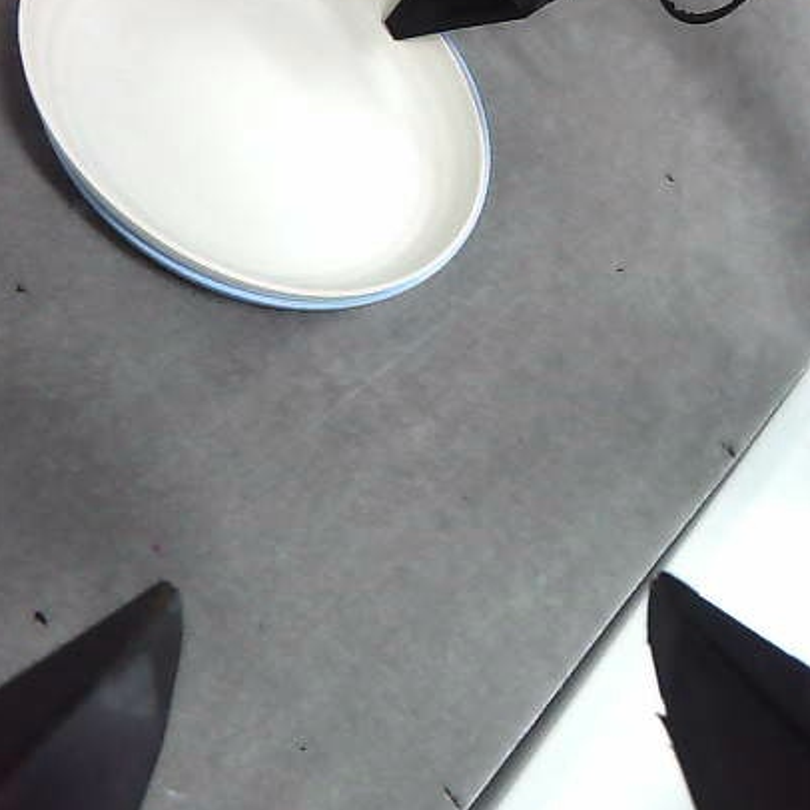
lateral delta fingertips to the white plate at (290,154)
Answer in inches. left 2.3 inches
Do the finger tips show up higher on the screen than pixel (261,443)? no
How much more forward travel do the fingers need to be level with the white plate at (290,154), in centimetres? 31.9 centimetres
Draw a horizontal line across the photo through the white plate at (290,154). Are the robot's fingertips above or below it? below
